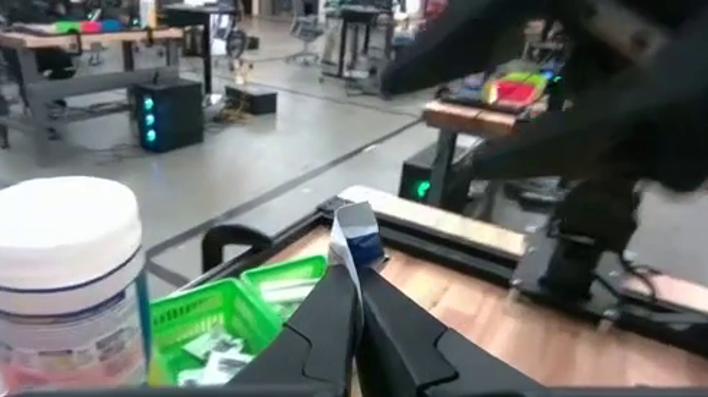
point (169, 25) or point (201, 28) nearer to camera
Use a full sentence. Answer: Of point (169, 25) and point (201, 28), the lower depth value goes to point (169, 25).
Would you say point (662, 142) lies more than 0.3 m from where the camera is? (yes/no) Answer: no
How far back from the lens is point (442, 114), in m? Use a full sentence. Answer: From where the picture was taken, point (442, 114) is about 1.70 m away.
